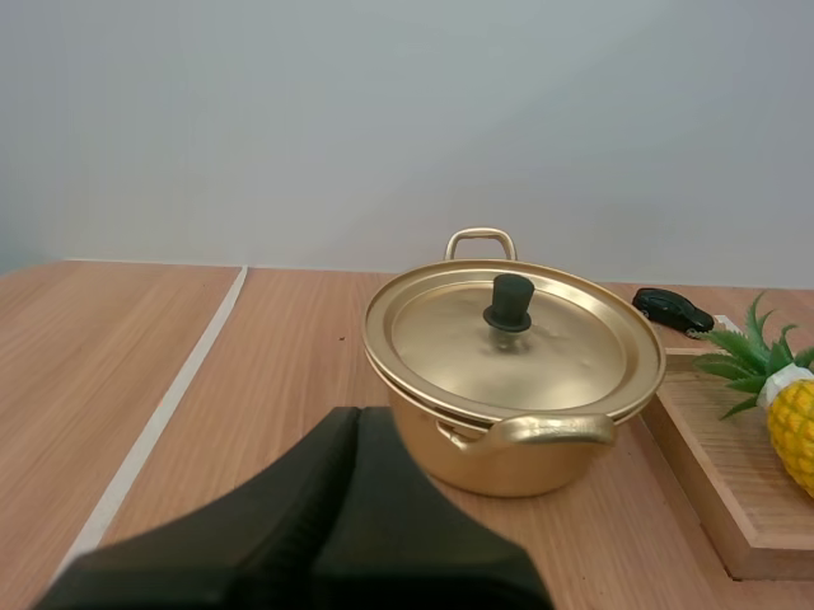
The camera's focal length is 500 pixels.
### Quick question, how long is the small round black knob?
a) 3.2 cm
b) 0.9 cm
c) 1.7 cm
a)

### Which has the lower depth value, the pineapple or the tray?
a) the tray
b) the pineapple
a)

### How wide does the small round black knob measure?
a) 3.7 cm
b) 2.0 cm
b)

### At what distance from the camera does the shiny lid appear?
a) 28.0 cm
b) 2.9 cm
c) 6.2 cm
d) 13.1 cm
a)

